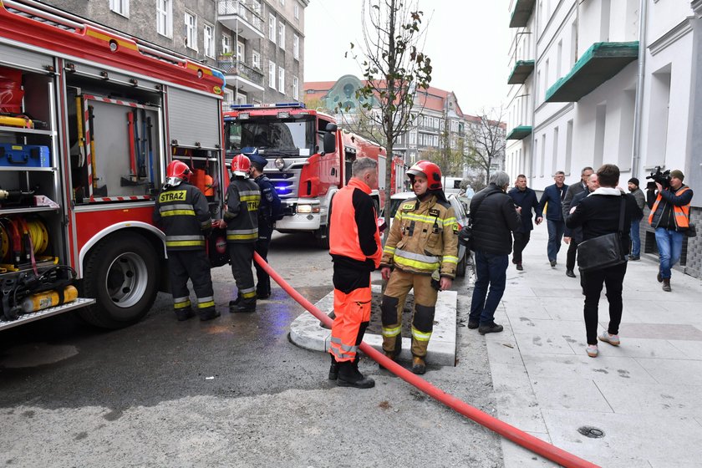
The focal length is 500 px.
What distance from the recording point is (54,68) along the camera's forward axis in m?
4.43

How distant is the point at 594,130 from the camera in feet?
46.7

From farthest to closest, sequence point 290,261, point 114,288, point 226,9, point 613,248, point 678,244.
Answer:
point 226,9 → point 290,261 → point 678,244 → point 114,288 → point 613,248

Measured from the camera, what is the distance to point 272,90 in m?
32.4

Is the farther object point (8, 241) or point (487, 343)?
point (487, 343)

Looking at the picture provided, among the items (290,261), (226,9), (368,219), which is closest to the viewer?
(368,219)

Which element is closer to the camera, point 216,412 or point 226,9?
point 216,412

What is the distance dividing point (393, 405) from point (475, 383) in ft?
2.82

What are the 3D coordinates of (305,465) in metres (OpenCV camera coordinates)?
(-0.26, 1.33, 2.89)

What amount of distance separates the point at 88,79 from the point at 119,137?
0.66m

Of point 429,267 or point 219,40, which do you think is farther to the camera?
point 219,40

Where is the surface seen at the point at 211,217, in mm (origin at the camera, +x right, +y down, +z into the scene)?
(-1894, -222, 6832)

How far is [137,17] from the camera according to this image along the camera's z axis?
61.7ft

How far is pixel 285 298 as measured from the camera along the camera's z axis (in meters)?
6.98

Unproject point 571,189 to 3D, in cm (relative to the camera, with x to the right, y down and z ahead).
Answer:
(367, -74, 836)

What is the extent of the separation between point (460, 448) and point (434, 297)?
1.38 meters

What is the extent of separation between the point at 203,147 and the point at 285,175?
3774 millimetres

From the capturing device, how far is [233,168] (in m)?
5.98

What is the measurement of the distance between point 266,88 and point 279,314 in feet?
90.3

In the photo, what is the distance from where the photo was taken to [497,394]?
12.8 ft

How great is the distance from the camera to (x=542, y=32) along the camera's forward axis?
22.1 m

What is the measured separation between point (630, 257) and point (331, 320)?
7.69 metres

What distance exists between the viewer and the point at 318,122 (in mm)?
10352
